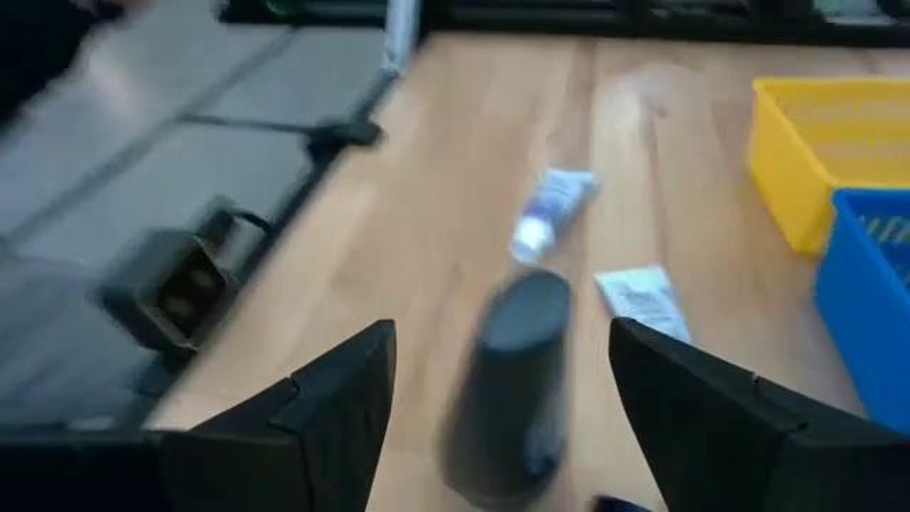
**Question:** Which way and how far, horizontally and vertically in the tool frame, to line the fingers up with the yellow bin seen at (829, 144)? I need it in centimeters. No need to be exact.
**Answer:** Right 23cm, then up 2cm.

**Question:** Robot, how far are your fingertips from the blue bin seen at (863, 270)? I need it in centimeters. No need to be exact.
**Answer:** 18cm.

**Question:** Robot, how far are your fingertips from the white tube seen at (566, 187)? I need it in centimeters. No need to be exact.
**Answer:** 20cm.

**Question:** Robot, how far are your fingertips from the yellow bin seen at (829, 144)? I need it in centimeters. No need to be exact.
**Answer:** 31cm.

